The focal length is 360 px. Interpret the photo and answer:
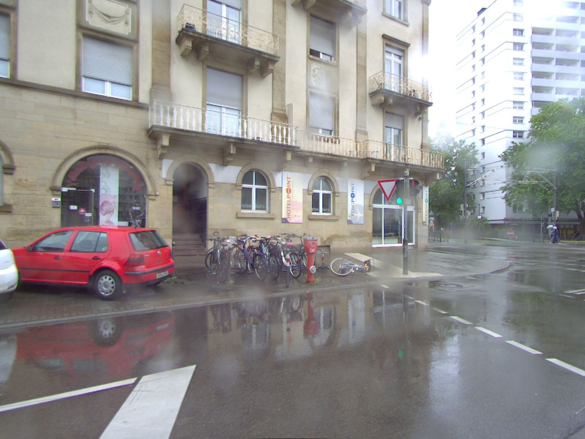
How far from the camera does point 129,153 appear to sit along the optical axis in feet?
41.8

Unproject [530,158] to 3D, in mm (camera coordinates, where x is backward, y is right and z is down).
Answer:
(-58483, 38562, -9412)

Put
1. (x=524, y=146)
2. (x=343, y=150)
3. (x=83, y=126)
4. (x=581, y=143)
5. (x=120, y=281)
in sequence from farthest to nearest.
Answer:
1. (x=524, y=146)
2. (x=581, y=143)
3. (x=343, y=150)
4. (x=83, y=126)
5. (x=120, y=281)

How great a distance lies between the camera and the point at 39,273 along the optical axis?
24.8ft

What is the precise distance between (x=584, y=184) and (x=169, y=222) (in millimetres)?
61036

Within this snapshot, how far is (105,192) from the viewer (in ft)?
41.6

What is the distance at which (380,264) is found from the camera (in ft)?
42.7

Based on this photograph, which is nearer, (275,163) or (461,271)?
(461,271)

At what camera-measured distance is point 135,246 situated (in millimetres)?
7512

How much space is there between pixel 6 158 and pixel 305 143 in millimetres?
11133

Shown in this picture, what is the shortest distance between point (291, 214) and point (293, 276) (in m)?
7.18

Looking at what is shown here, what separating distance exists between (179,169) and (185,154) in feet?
13.5

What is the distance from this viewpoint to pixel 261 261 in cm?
973

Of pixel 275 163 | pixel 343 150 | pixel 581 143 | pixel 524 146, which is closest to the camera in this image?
pixel 275 163

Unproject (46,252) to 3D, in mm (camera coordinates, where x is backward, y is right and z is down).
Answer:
(-7516, -5148, 668)

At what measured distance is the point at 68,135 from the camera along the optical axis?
1176 centimetres

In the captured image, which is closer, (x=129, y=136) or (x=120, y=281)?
(x=120, y=281)

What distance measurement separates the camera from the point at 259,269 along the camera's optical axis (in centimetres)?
970

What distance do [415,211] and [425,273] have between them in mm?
10374

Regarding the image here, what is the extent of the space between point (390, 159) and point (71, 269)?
50.2 ft

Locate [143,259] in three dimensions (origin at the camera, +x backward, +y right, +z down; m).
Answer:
(-7.50, -3.11, 0.81)

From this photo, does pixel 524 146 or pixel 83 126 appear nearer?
pixel 83 126

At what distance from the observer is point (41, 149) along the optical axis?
11.4 m
